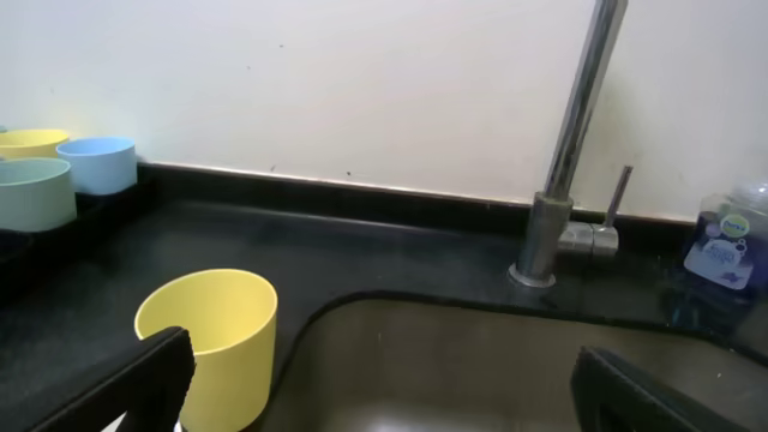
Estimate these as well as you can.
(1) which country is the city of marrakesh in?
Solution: morocco
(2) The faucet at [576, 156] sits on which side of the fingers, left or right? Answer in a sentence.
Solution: I'm going with right.
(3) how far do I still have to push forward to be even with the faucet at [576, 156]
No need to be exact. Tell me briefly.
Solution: 0.29 m forward.
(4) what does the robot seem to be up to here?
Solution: it looks like it's working with the cups by the sink, maybe picking one up or moving it, but one frame doesn't say for sure.
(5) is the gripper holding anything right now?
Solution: no, the jaws are open with nothing between them, though the left one is right by a yellow cup.
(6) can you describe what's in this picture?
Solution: it's a black countertop with a sink set into it, and a metal faucet standing behind the basin against a white wall. a yellow cup sits near the left jaw of an open gripper, with a few more pastel cups on a dark tray at the far left. on the right there's a clear bottle with purple contents and a label.
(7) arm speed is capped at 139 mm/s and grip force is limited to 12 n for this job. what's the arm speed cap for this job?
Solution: the arm speed is capped at 139 mm/s.
